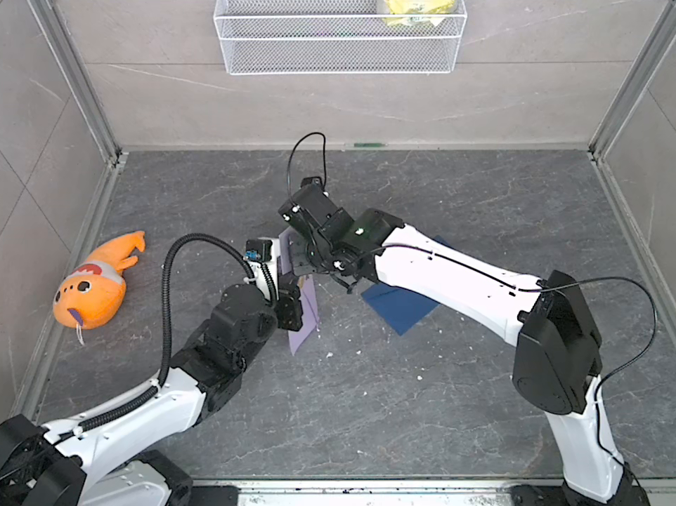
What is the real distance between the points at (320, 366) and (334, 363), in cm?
2.7
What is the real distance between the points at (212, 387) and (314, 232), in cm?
22.5
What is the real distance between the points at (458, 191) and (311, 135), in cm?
57.4
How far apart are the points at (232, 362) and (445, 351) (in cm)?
42.9
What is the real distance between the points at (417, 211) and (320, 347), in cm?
37.2
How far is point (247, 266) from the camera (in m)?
0.717
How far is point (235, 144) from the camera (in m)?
1.249
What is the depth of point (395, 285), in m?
0.610
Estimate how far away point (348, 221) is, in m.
0.680
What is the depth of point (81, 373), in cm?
89.1
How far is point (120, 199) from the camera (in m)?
1.141
